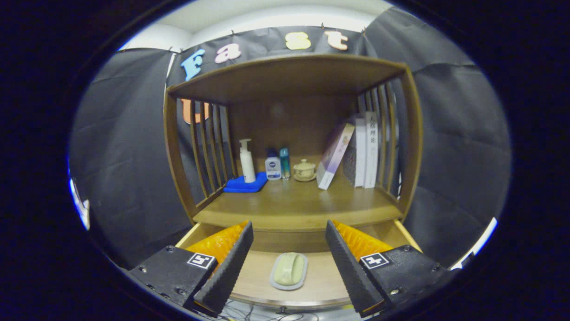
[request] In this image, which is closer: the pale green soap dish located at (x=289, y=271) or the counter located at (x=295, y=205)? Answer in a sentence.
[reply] The pale green soap dish is closer.
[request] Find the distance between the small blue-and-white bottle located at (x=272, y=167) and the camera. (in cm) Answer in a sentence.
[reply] It's 58.8 centimeters away.
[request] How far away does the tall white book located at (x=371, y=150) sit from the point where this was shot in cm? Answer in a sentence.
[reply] It's about 39.4 centimeters away.
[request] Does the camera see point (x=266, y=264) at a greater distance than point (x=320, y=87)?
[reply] No.
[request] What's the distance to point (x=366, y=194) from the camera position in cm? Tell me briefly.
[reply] About 38.1 centimeters.
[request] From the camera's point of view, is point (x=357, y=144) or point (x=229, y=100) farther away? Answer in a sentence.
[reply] That would be point (x=229, y=100).
